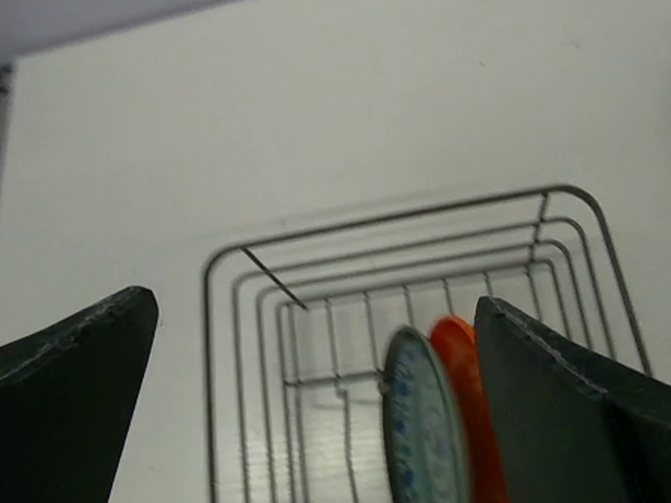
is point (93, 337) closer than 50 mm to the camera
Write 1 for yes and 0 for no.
0
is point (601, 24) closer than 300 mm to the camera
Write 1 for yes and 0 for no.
0
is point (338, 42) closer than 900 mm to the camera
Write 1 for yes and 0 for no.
1
